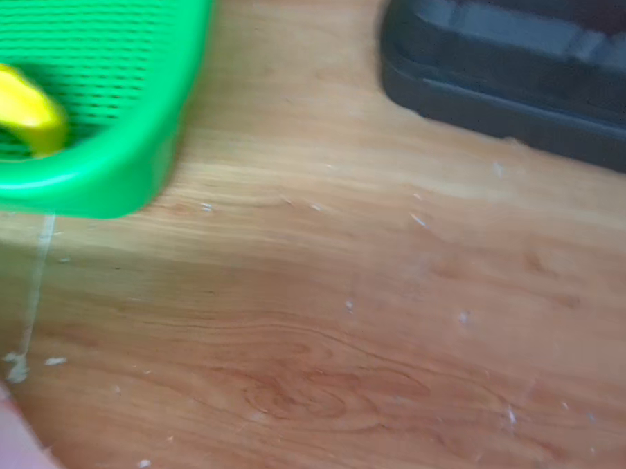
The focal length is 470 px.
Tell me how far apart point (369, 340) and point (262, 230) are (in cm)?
7.4

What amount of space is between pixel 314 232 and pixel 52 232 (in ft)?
0.48

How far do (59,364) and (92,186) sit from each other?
0.367 ft

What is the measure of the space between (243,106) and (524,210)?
6.01 inches

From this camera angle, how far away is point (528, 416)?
219mm

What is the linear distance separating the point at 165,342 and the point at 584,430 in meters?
0.18

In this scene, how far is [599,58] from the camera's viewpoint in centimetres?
21.3

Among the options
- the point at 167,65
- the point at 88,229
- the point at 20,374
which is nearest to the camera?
the point at 167,65

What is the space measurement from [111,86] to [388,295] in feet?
0.64

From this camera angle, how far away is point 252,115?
271 millimetres

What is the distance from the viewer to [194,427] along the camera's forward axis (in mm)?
206

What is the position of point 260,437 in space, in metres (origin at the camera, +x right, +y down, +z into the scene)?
(-0.025, 0.087, 0.207)

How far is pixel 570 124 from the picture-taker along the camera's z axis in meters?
0.24

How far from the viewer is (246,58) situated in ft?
0.94

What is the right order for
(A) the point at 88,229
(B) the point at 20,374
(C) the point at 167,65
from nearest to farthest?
(C) the point at 167,65
(B) the point at 20,374
(A) the point at 88,229

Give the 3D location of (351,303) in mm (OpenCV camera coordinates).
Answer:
(16, 32, 233)

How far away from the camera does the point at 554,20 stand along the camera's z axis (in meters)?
0.21

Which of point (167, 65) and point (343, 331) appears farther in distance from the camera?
point (343, 331)

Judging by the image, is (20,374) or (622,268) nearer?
(20,374)

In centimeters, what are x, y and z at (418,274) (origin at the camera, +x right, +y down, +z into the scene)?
(4.7, 1.9, 24.1)

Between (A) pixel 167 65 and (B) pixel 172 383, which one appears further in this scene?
(B) pixel 172 383

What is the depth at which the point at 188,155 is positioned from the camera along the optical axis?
0.26 metres

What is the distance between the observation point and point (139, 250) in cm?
23.7
